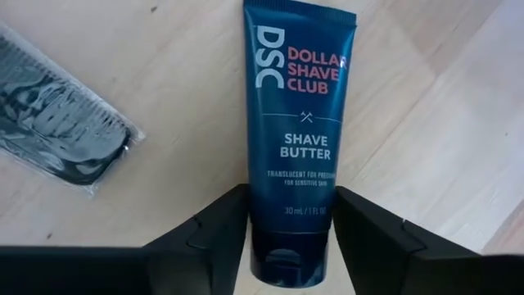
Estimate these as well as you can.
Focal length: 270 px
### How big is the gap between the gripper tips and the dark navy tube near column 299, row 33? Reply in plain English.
Distance from the claw tips to the dark navy tube near column 299, row 33 is estimated at 2.4 in.

